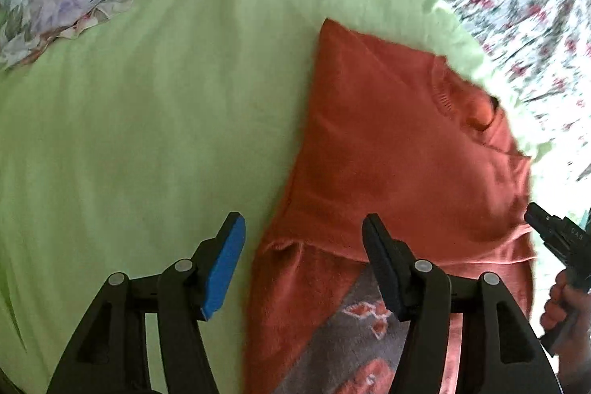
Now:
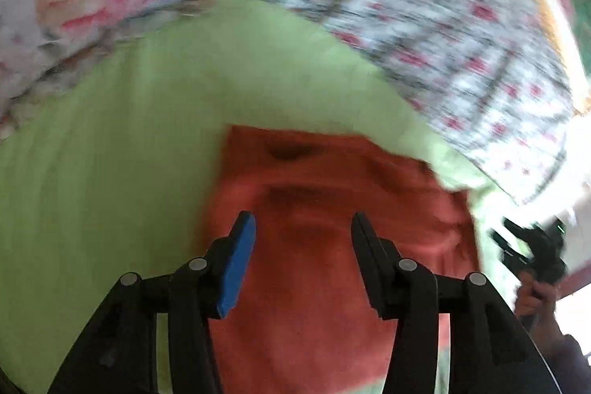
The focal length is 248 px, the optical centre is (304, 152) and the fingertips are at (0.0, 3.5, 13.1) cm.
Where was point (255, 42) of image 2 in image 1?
out of view
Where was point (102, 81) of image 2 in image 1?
out of view
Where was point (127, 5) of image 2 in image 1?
out of view
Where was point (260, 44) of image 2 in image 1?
out of view
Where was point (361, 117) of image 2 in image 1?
[436, 43]
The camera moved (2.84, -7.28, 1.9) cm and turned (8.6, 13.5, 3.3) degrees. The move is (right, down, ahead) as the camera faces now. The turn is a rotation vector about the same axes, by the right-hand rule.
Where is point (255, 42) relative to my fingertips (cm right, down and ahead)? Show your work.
Match in image 1: out of view, so can't triangulate
Estimated depth ~ 28.4 cm
Right of the camera ~ -6.1 cm
Down from the camera ~ -13.7 cm
Offset = (right, down, depth) - fingertips = (-6.1, -13.7, 28.4) - (0.0, 3.5, 13.1) = (-6.1, -17.2, 15.3) cm
Between the fingers? no
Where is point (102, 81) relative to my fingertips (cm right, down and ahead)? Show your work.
Match in image 1: out of view, so can't triangulate
Estimated depth ~ 17.4 cm
Right of the camera ~ -19.7 cm
Down from the camera ~ -7.0 cm
Offset = (right, down, depth) - fingertips = (-19.7, -7.0, 17.4) - (0.0, 3.5, 13.1) = (-19.7, -10.5, 4.3) cm
Between the fingers? no
